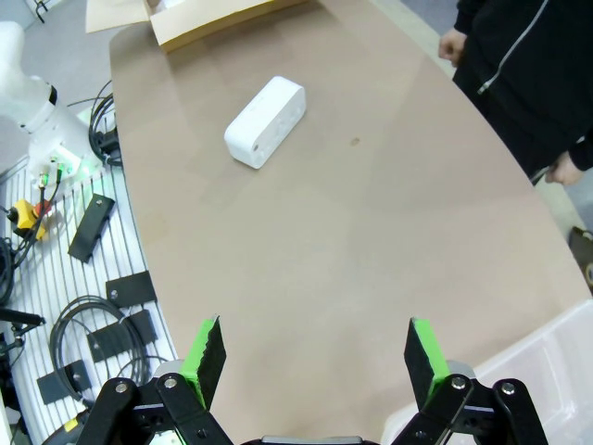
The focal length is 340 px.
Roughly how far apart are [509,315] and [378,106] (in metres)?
0.384

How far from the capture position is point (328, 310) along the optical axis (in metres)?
0.416

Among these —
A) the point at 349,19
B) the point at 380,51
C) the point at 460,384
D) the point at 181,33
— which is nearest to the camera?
the point at 460,384

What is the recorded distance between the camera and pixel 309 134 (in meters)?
0.508

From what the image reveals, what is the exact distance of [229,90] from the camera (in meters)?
0.554

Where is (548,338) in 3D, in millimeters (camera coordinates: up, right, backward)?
(-160, 367, -373)

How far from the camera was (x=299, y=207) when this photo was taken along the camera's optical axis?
467 mm

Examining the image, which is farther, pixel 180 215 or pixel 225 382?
pixel 180 215

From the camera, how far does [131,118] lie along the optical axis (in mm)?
554

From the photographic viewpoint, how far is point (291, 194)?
0.475m

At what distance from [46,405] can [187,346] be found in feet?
1.494

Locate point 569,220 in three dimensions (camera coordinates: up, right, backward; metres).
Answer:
(0.047, 1.414, -1.330)

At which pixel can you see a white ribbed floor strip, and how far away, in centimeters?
[37, 269], 61.8 centimeters

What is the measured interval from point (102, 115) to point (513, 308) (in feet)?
3.086

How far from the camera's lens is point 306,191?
1.559 feet

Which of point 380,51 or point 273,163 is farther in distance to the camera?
point 380,51

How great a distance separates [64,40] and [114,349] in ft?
10.361

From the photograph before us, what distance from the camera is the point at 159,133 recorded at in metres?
0.533
